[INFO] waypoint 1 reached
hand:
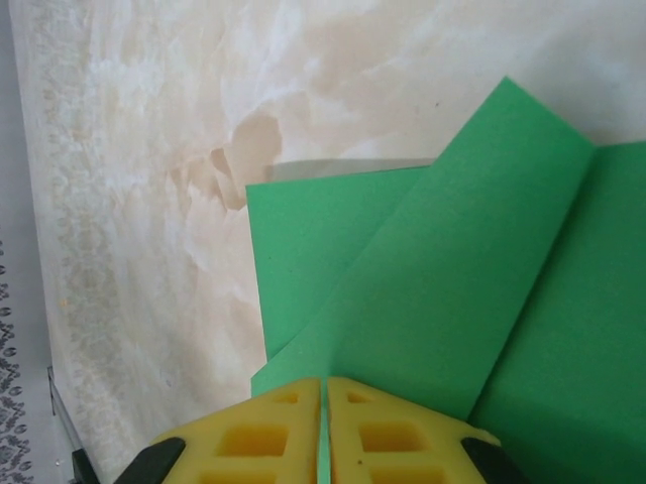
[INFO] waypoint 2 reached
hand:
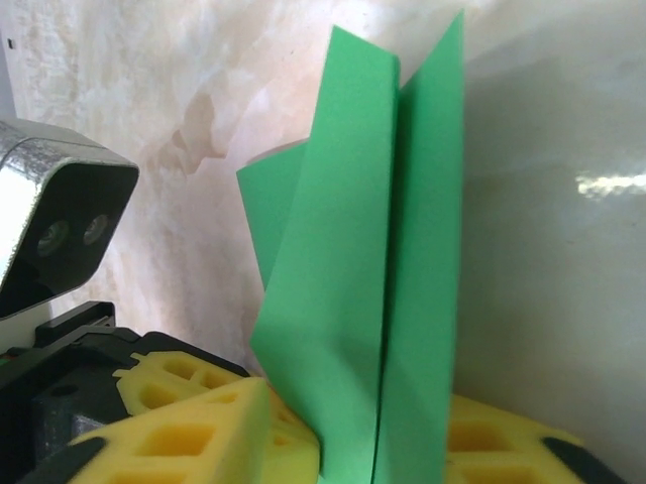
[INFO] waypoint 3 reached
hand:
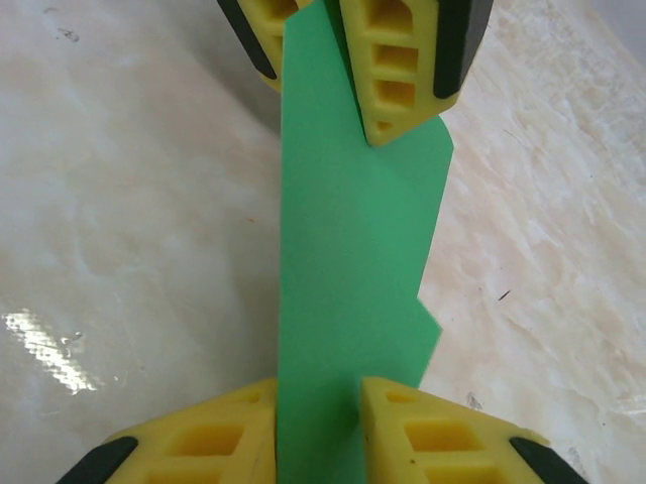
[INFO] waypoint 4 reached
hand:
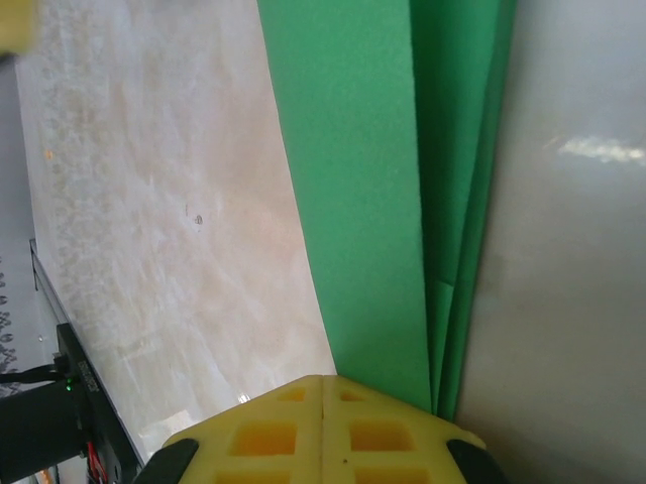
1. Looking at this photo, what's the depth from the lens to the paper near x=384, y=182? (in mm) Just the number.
68
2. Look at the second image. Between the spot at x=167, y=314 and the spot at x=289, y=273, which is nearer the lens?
spot at x=289, y=273
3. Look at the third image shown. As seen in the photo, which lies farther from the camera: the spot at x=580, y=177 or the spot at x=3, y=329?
spot at x=580, y=177
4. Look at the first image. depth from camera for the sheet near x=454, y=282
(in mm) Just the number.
68
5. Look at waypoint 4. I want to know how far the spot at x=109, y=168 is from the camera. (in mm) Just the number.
206
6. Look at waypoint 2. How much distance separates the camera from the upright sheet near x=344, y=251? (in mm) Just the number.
70
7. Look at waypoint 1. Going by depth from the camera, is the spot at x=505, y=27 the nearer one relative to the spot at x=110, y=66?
yes
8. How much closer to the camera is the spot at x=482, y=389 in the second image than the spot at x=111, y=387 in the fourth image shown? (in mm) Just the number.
193
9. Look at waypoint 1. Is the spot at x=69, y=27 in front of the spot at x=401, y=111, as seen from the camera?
no
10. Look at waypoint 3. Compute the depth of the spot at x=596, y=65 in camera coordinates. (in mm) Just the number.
389
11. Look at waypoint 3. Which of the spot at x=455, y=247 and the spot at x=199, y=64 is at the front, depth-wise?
spot at x=199, y=64
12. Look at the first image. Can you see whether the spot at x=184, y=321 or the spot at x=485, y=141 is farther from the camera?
spot at x=184, y=321
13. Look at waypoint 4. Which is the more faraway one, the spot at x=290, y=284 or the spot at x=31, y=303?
spot at x=31, y=303
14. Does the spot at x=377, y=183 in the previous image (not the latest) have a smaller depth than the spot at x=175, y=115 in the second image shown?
yes
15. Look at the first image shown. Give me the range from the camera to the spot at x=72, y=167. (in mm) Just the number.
296
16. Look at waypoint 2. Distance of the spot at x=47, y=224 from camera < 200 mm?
yes
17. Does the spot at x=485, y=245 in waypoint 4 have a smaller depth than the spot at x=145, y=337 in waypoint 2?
yes
